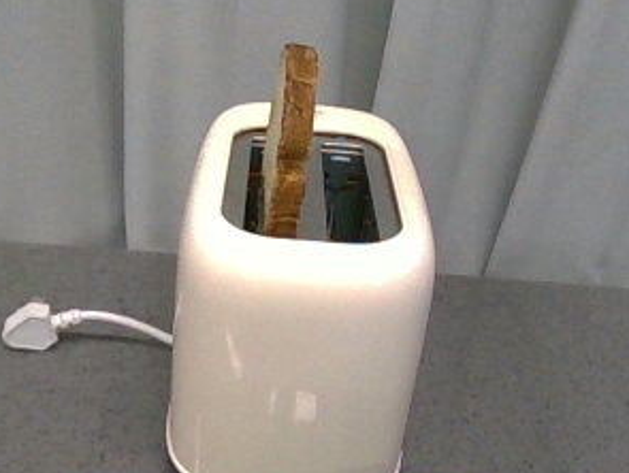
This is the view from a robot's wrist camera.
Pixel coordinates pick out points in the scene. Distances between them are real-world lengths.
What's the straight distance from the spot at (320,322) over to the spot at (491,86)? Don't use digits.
thirty-four centimetres

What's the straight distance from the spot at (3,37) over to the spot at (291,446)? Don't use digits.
forty centimetres

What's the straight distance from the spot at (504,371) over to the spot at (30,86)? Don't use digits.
forty-two centimetres

